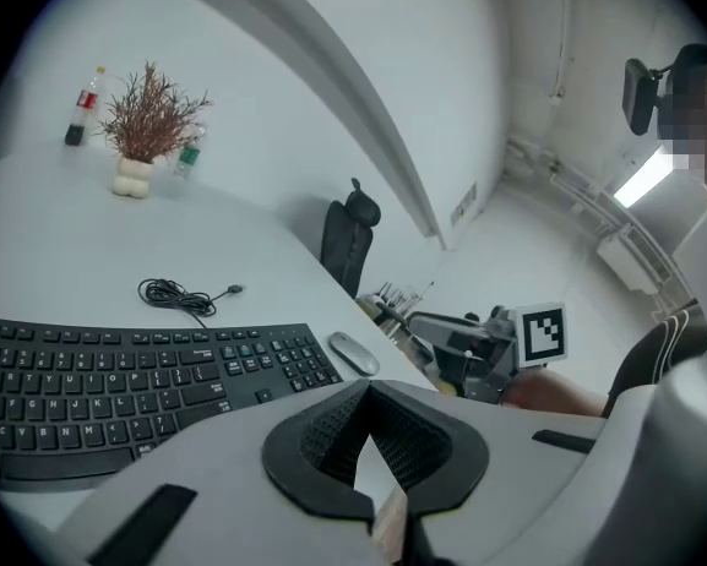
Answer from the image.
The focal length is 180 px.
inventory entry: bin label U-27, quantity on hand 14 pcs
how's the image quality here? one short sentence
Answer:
it's a wide fisheye view with bent lines and dark corners, but mostly clear.
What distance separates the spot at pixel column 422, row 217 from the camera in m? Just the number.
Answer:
1.83
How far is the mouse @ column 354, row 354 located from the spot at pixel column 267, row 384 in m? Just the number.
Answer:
0.17
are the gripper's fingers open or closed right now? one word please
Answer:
closed
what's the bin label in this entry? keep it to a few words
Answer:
U-27
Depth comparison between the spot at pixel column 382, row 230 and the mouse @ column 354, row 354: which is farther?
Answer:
spot at pixel column 382, row 230
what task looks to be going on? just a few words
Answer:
maybe handling or tidying desk items
